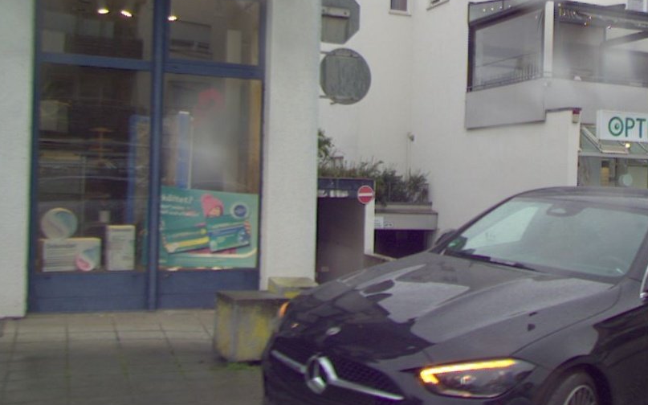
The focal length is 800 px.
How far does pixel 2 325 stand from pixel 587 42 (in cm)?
2630

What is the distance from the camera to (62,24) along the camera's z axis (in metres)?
10.6

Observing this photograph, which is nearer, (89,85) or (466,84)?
(89,85)

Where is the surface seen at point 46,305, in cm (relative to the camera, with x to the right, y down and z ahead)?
(-241, 87, 743)

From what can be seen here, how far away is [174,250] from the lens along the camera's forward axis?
8.03m

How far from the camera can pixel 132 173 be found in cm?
760

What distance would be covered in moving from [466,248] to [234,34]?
4030 millimetres

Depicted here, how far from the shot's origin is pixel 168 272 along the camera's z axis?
25.3ft

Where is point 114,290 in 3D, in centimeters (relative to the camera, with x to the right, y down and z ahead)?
(-187, 77, 758)

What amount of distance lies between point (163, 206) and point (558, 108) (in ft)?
54.2

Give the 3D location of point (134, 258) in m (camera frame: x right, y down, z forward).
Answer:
(-1.74, 0.50, 7.76)

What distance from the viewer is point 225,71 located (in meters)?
7.82

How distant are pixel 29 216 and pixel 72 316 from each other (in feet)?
3.03

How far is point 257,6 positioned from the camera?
26.7 ft

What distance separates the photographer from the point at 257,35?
811cm

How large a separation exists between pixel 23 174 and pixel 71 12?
2022mm

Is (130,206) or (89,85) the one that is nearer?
(130,206)

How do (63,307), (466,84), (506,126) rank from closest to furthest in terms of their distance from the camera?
(63,307) → (506,126) → (466,84)

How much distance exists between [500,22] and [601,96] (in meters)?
5.88

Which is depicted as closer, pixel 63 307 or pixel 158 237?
pixel 63 307

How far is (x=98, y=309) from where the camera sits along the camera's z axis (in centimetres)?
751

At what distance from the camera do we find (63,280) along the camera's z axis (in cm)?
744

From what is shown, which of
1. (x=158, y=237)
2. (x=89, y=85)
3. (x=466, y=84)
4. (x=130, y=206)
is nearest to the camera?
(x=158, y=237)
